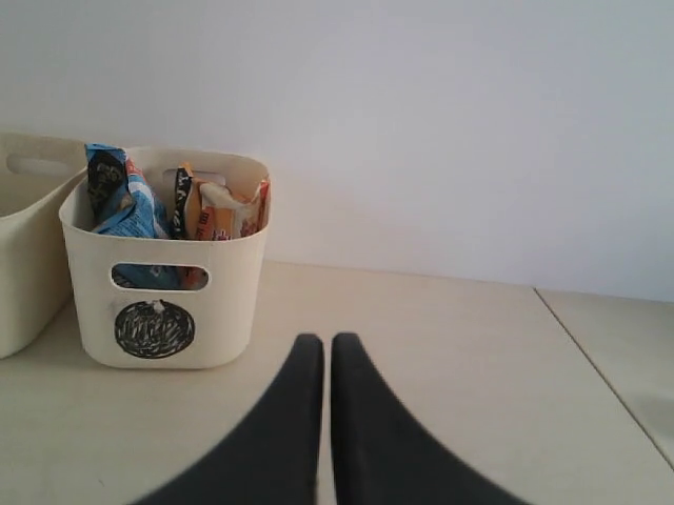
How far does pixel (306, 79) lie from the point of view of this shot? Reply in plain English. The camera sees pixel (306, 79) at a depth of 59.9 centimetres.
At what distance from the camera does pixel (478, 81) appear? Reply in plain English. Pixel (478, 81) has a depth from the camera of 60.6 centimetres.
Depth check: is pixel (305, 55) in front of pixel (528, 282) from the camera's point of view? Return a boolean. true
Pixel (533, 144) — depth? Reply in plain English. The estimated depth of pixel (533, 144) from the camera is 64.3 centimetres.
